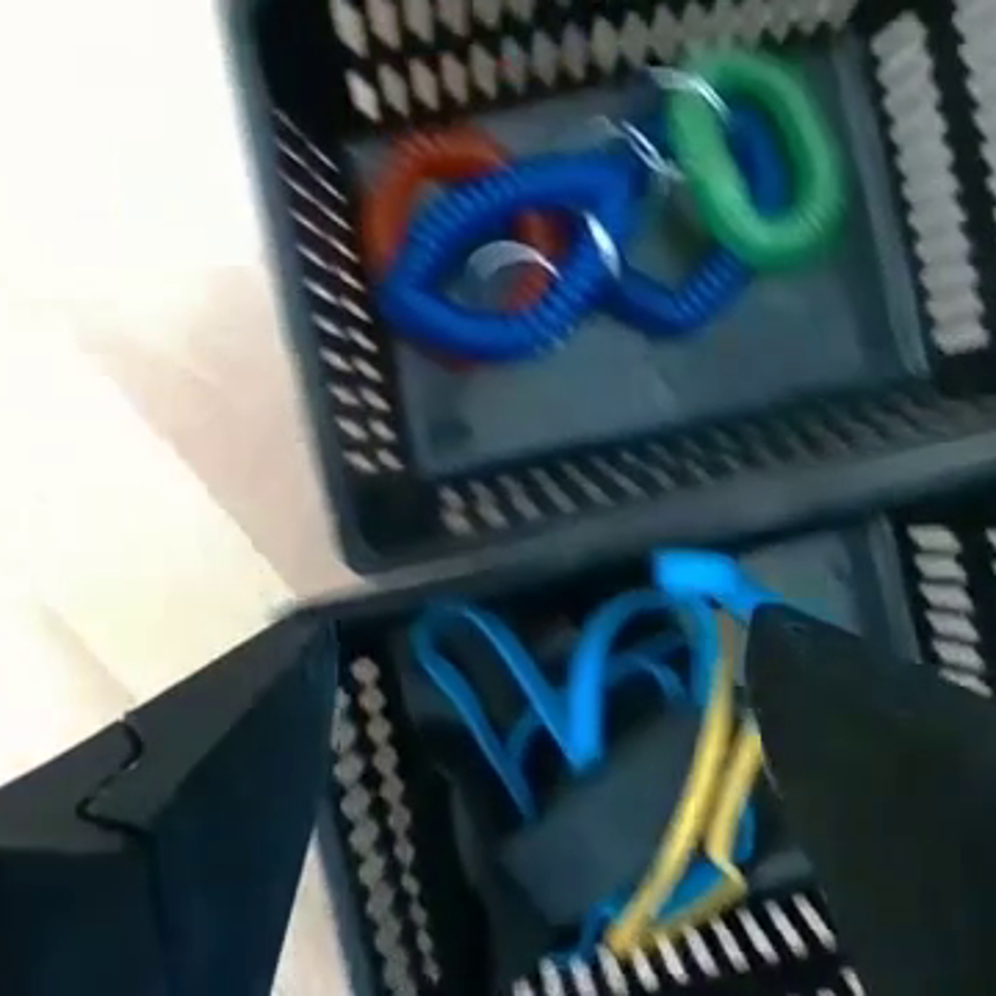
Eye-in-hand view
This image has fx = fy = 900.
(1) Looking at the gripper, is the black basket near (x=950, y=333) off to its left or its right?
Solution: right
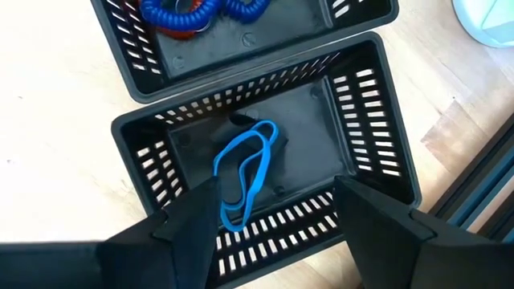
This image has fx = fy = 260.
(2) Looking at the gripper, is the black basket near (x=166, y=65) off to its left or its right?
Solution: left
